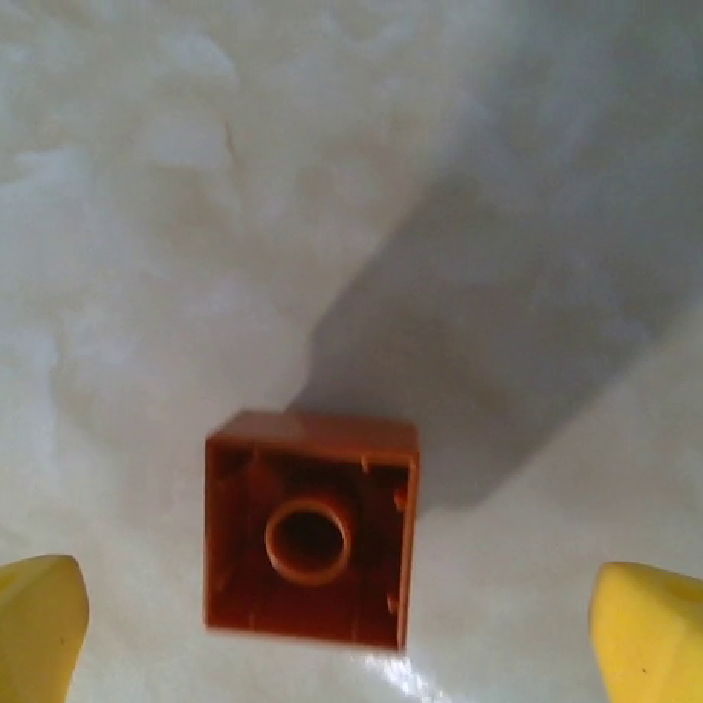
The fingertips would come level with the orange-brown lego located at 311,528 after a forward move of 0.007 m.
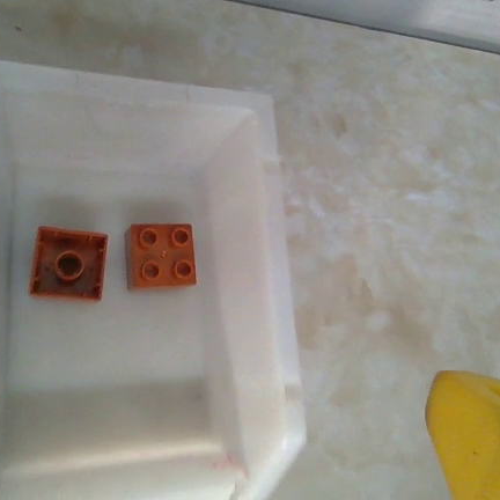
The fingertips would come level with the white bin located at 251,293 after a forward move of 0.094 m.
